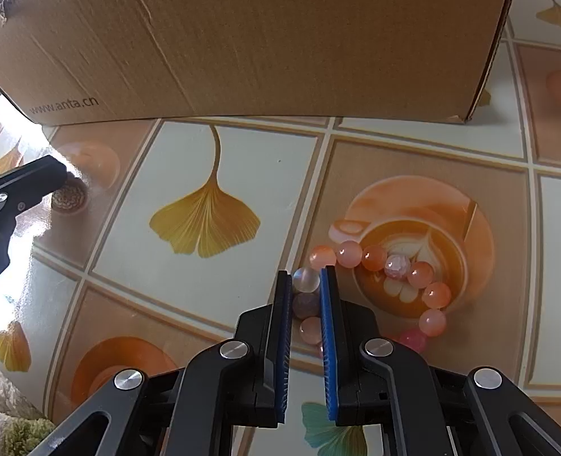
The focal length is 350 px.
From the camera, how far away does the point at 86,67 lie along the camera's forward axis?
0.482 feet

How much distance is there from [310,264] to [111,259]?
0.315 ft

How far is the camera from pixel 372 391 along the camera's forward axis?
0.071 meters

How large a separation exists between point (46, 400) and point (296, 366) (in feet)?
0.433

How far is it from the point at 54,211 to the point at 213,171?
0.352 ft

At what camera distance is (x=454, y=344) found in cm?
11.1

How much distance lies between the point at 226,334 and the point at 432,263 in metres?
0.084

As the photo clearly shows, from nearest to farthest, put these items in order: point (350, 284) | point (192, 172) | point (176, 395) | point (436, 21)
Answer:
point (176, 395)
point (436, 21)
point (350, 284)
point (192, 172)

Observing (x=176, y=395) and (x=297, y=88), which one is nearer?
(x=176, y=395)

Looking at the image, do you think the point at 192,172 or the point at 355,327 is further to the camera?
the point at 192,172

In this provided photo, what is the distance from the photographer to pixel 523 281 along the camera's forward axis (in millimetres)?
111

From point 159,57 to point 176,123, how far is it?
0.154 ft

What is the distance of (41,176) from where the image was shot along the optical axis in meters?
0.162

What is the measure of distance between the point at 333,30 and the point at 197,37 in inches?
2.19

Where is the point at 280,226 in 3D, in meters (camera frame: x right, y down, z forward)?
(0.000, -0.001, 0.144)

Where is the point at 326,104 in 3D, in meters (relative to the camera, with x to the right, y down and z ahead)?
(0.020, -0.056, 0.152)

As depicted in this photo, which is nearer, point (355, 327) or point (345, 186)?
point (355, 327)

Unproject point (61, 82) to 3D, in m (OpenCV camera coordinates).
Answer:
(-0.130, -0.080, 0.160)

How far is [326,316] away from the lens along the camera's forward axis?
0.308 ft

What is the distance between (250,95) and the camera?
0.155 meters

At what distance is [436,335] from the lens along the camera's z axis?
11.2 centimetres

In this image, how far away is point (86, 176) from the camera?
18.1 centimetres

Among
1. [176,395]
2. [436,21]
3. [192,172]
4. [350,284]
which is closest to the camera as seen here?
[176,395]
